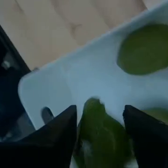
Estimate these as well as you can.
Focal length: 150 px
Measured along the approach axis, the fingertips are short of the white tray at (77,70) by 11.5 cm.
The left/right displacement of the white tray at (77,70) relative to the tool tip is 2.6 cm to the left.
